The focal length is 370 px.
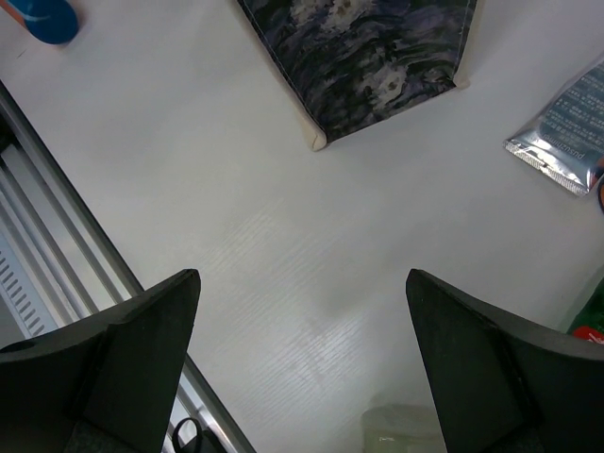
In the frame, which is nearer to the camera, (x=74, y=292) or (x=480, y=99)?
(x=480, y=99)

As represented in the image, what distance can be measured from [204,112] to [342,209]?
184 millimetres

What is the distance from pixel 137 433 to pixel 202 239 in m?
0.288

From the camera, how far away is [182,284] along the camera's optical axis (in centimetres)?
13.2

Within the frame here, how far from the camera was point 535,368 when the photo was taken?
0.067m

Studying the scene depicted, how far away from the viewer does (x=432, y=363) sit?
0.399 ft

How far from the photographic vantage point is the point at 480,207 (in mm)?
320

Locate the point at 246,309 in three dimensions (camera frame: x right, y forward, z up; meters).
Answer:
(-0.056, 0.354, -0.075)

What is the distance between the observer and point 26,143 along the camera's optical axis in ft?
1.458

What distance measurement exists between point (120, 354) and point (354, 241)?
10.55 inches

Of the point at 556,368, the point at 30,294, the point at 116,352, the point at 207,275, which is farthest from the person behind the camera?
the point at 30,294

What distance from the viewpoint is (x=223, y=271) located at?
1.196 feet

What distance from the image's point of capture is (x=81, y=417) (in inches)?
2.90

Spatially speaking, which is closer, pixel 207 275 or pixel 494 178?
pixel 494 178

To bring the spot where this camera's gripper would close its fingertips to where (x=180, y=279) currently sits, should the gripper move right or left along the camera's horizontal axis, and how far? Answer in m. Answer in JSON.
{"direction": "left", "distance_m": 0.043}

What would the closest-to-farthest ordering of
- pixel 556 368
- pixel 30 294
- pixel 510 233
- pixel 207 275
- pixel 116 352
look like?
1. pixel 556 368
2. pixel 116 352
3. pixel 510 233
4. pixel 207 275
5. pixel 30 294

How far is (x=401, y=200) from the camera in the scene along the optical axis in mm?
336

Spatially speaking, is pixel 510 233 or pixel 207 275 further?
pixel 207 275

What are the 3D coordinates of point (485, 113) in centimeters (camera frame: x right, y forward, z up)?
(16.2, 33.0, 10.5)

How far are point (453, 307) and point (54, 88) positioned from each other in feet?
1.733

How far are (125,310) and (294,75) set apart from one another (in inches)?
8.11

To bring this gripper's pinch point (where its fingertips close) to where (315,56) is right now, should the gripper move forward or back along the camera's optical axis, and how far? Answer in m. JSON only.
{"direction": "forward", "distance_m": 0.101}

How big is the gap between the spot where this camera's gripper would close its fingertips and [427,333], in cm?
5.2

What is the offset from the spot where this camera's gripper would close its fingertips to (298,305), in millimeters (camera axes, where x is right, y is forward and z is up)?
(-5, 194, -50)

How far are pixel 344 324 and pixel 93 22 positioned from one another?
1.526 ft

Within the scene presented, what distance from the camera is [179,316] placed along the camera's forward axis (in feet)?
0.422

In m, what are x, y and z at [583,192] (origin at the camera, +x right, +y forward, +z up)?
(0.225, 0.295, 0.030)
